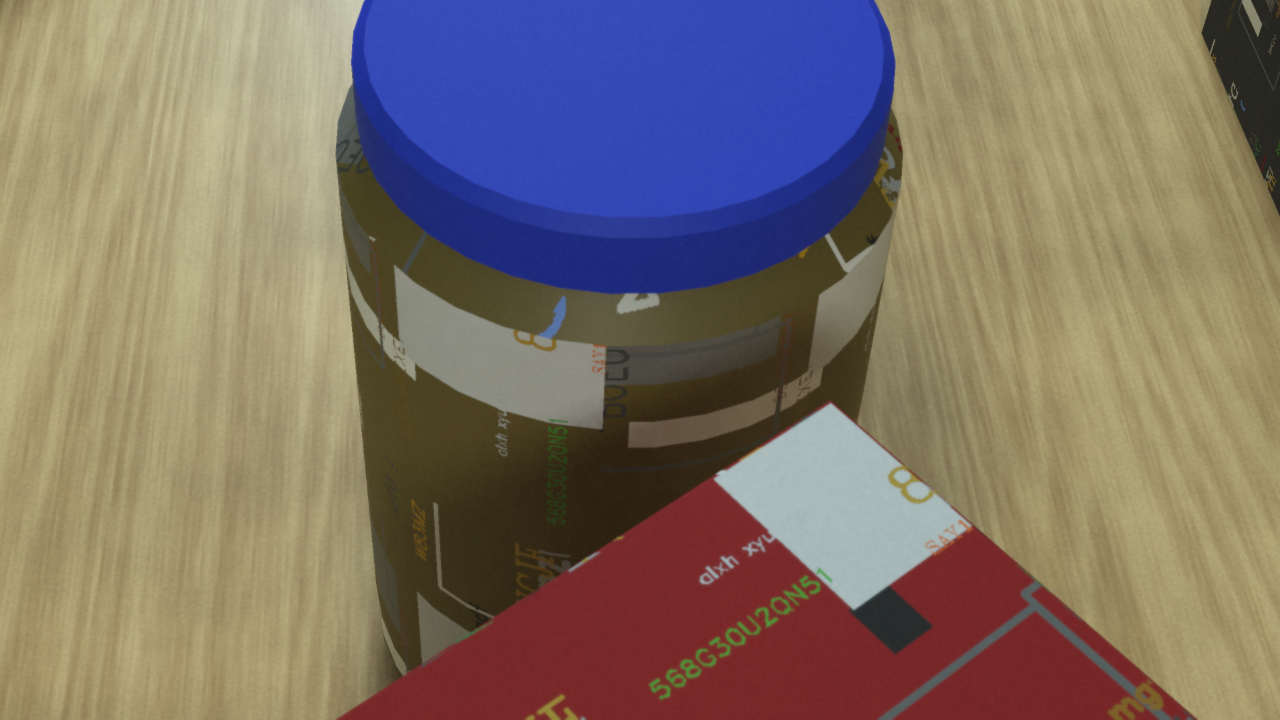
> What's the depth of the point at 835,350 in this frame, in centimetres? No need to be exact. Just the number.
32
> Say the depth of the jar at 596,268. (Unit: centimetres) No need to be exact. Just the number.
29
> distance from camera to the point at 734,260, in centimetres? No need to be exact. Just the number.
29
